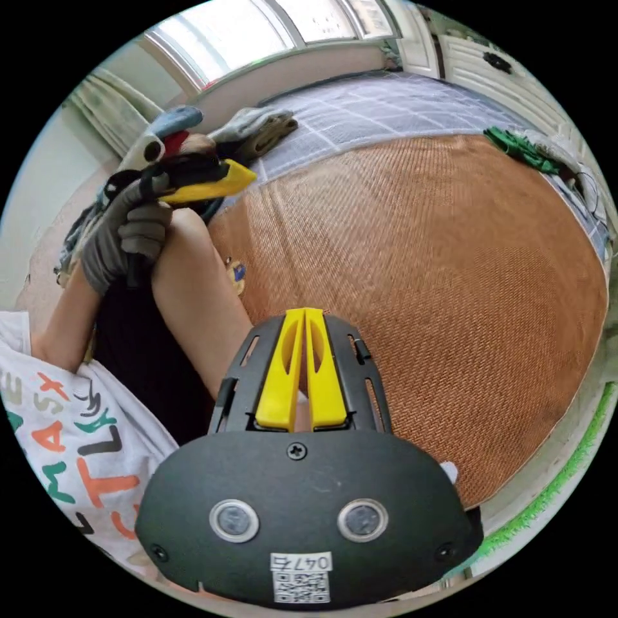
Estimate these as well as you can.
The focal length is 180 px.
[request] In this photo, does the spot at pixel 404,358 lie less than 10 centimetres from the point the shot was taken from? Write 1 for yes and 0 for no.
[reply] 0
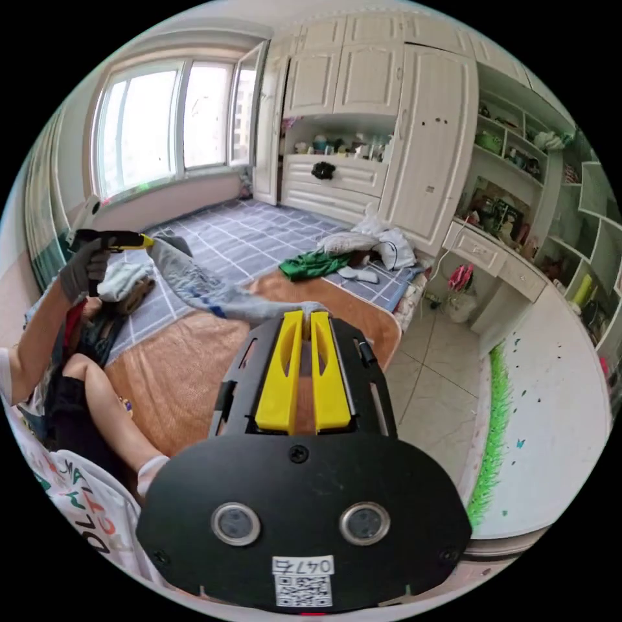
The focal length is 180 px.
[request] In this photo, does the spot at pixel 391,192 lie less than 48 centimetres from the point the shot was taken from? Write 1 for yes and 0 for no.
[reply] 0
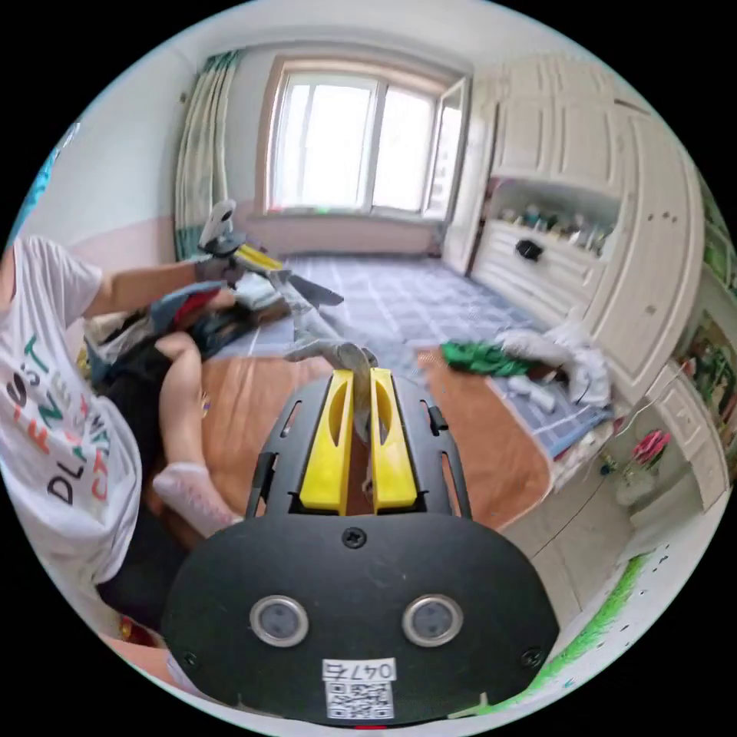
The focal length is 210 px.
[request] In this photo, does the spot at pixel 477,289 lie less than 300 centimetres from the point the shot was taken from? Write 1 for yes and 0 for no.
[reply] 1
